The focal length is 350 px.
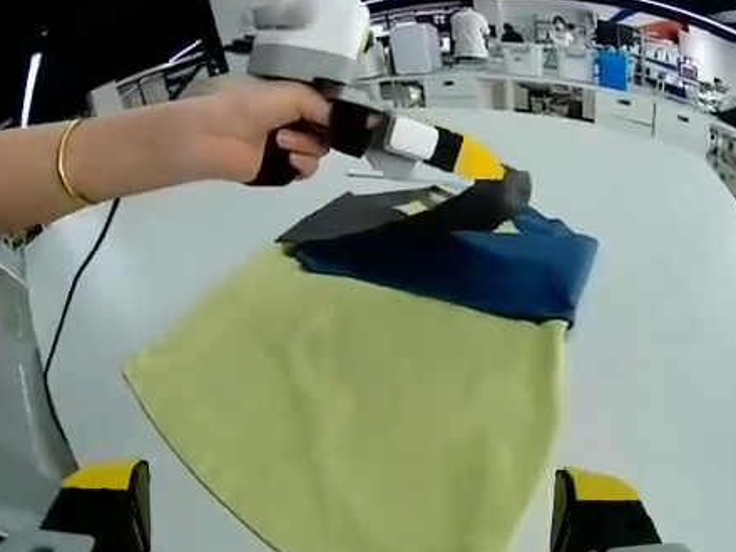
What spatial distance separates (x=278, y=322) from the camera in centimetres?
30.7

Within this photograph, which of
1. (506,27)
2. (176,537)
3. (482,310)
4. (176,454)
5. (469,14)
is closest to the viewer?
(176,537)

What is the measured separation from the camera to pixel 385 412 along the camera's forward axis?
21.8cm

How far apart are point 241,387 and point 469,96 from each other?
2306mm

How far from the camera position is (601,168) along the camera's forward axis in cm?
50.9

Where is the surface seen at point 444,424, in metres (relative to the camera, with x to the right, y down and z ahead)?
(0.049, 0.092, 0.203)

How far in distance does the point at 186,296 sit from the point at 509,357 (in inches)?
13.60

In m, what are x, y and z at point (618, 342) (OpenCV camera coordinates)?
(0.201, 0.048, 0.227)

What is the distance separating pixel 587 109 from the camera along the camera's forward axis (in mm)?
3249

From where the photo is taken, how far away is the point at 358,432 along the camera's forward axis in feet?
0.682

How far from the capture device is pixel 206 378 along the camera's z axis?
0.263m

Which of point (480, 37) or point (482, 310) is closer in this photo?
point (482, 310)

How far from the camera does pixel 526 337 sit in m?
0.249

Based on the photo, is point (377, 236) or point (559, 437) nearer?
point (559, 437)

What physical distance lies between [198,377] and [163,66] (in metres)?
6.587

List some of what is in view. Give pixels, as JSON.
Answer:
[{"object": "white table", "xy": [698, 362]}, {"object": "black cable", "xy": [71, 291]}, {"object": "gold bangle", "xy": [61, 161]}]

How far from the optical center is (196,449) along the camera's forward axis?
0.209m

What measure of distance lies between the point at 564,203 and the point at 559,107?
4.150 meters
